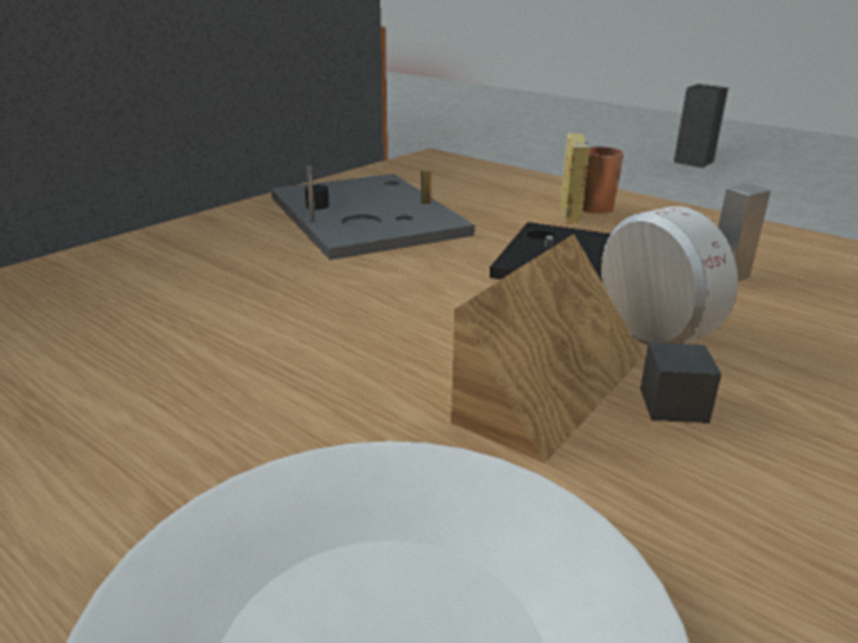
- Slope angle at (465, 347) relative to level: 89 degrees
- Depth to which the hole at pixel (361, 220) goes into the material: 0.4 centimeters
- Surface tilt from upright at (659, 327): 0 degrees
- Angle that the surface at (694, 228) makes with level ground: 24 degrees
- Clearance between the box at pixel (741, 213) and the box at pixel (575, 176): 13.9 centimeters
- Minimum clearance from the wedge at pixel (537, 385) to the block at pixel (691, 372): 1.2 centimeters
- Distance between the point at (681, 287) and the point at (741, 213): 14.4 centimeters
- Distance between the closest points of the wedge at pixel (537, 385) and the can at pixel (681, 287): 0.9 centimeters
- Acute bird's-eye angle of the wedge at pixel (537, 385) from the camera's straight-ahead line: 36 degrees
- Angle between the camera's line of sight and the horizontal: 28 degrees
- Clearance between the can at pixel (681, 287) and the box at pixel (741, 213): 9.4 centimeters
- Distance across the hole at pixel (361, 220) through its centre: 3.6 centimeters
